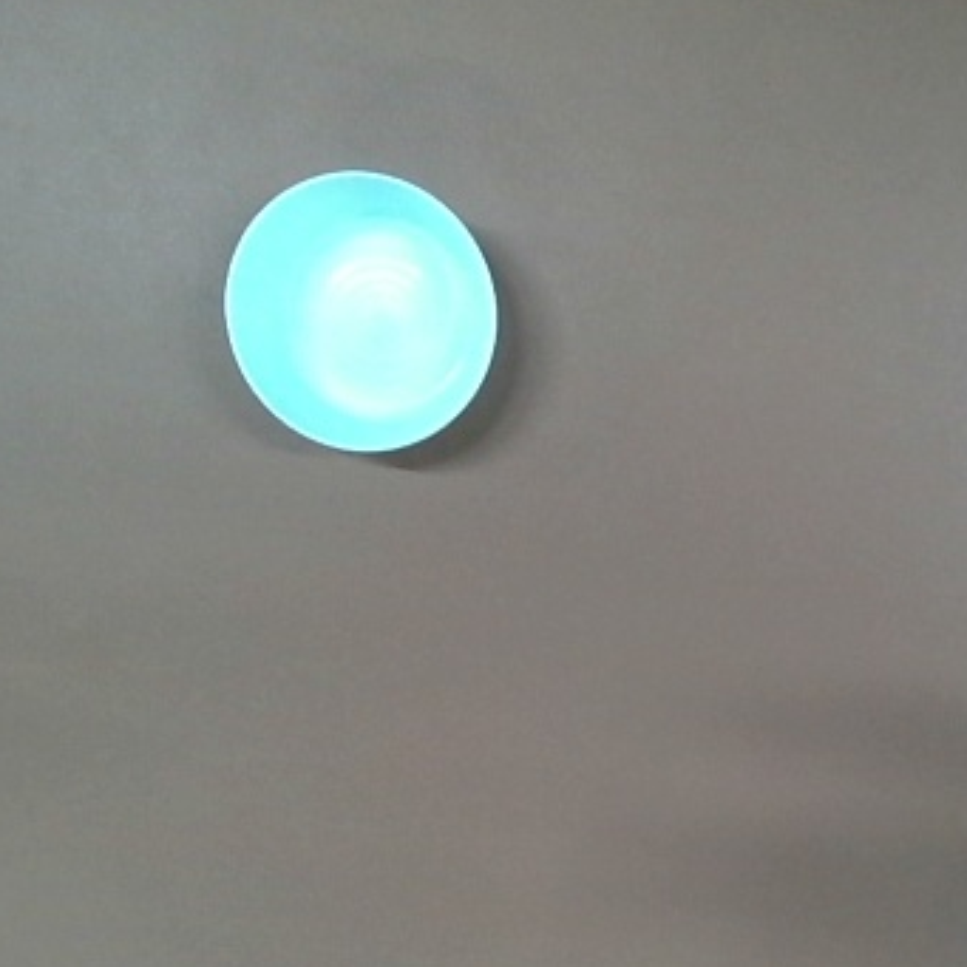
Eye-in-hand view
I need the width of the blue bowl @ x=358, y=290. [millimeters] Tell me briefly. My estimate is 122 millimeters.
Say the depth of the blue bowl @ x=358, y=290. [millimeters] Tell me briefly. 520 millimeters, roughly.
